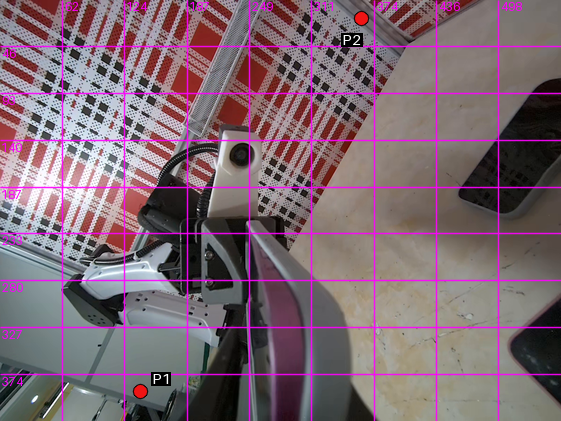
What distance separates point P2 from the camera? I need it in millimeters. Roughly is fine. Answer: 668 millimetres.
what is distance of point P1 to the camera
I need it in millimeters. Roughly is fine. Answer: 882 millimetres.
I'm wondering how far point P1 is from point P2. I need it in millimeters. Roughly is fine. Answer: 1390 millimetres.
